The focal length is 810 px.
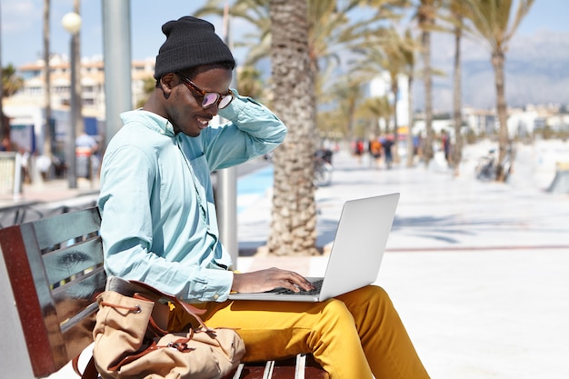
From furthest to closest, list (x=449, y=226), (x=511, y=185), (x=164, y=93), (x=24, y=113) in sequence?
(x=24, y=113) > (x=511, y=185) > (x=449, y=226) > (x=164, y=93)

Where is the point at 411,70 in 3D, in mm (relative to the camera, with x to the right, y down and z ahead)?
(6826, -6410, 43531)

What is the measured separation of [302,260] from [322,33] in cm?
1671

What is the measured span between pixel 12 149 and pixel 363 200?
92.8 ft

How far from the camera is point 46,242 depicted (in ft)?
7.11

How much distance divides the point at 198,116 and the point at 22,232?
73cm

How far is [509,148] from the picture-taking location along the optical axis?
2452 cm

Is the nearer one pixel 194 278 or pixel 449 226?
pixel 194 278

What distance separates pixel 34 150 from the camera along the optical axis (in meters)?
39.9

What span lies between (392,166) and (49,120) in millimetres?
17394

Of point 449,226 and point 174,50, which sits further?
point 449,226

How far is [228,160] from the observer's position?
3203mm

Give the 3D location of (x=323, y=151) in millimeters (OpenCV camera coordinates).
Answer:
(1285, -1270, 26906)

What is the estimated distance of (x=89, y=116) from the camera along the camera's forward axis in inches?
1918

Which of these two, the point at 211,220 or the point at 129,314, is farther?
the point at 211,220

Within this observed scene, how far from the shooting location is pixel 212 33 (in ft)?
8.18

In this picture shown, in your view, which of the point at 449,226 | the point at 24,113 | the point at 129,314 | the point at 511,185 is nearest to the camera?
the point at 129,314

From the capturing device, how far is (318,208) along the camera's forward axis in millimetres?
15141

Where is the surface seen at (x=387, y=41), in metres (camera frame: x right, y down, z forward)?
(3.43, -4.92, 26.88)

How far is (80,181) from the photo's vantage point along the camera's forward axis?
95.0 feet

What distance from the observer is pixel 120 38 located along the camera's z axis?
4871 mm

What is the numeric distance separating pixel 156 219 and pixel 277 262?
602 cm

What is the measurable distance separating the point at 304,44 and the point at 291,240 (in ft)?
7.16
